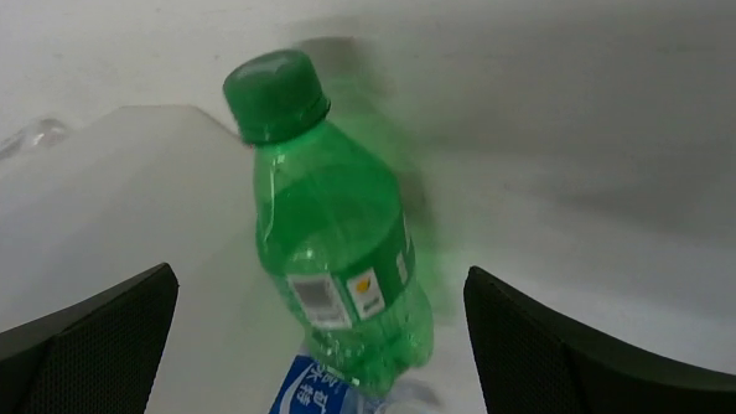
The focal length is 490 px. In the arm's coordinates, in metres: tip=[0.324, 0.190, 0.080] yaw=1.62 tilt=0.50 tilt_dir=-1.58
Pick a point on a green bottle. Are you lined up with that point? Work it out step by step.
Green bottle: at (341, 251)
Spot straight below the gripper: (374, 195)
Error right in the picture ~ -0.004 m
Error up in the picture ~ -0.013 m
Picture right, in the arm's axes = (cos(yaw), sin(yaw)) = (cos(1.62), sin(1.62)) = (-0.049, 0.999)
Picture up, in the arm's axes = (-sin(yaw), cos(yaw)) = (-0.999, -0.049)
Move = error right * picture right + error up * picture up = -0.004 * (-0.049, 0.999) + (-0.013) * (-0.999, -0.049) = (0.013, -0.003) m
Target = tip + move = (0.324, 0.190) + (0.013, -0.003) = (0.337, 0.187) m
Distance to move = sqrt(0.013**2 + (-0.003)**2) = 0.013 m
Lined up (within 0.02 m)? 0.013 < 0.02, so yes
